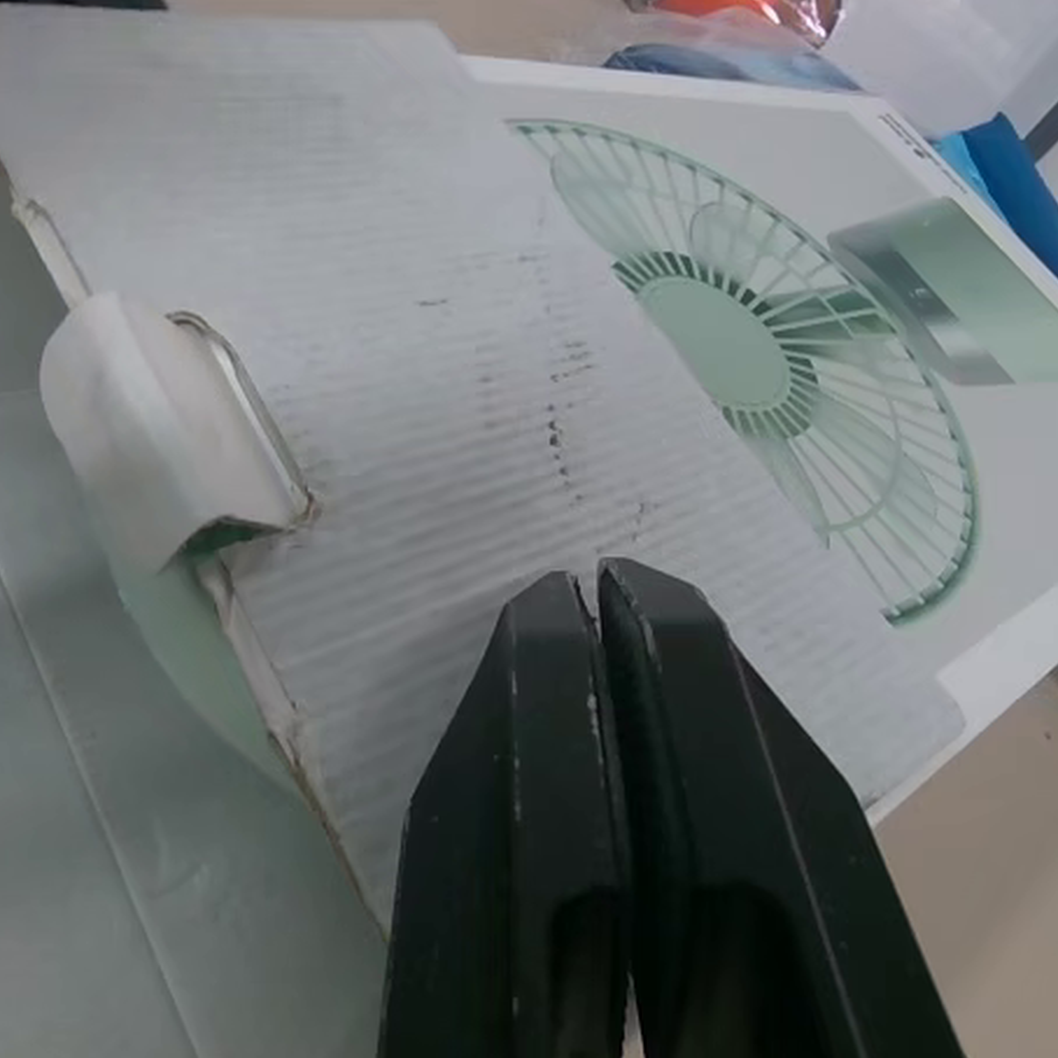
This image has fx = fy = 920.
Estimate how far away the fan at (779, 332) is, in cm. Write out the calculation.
Actual span ≈ 10.6 cm
Opposite edges: (616, 131), (966, 562)
Span in pixels = √((966 − 616)² + (562 − 131)²) = 555 px
Distance = focal length × actual span / span in pixels = 920 × 10.6 / 555 = 17.6 cm
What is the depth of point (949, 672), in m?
0.133
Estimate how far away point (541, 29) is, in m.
0.401
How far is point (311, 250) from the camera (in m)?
0.124
